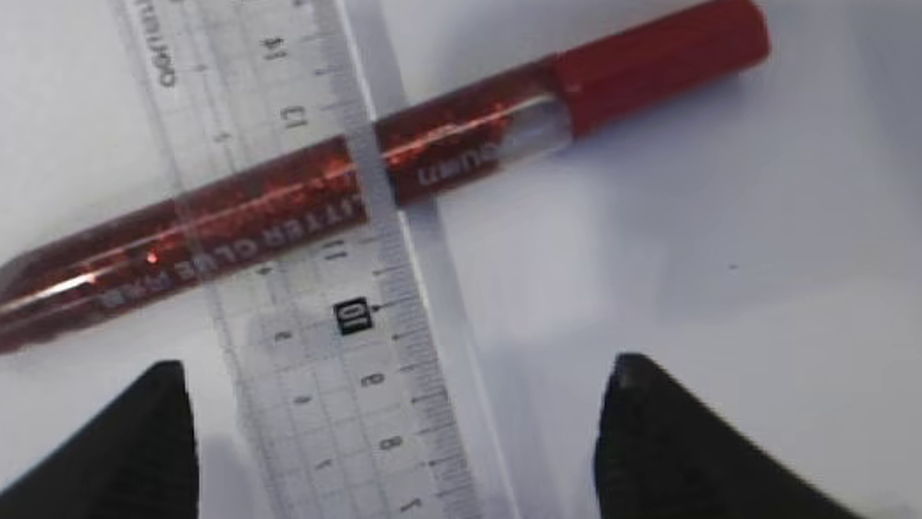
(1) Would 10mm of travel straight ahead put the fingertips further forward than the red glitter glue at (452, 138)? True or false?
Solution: false
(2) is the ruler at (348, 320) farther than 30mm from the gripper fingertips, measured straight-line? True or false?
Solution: false
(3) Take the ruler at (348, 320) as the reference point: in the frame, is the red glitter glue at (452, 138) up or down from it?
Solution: up
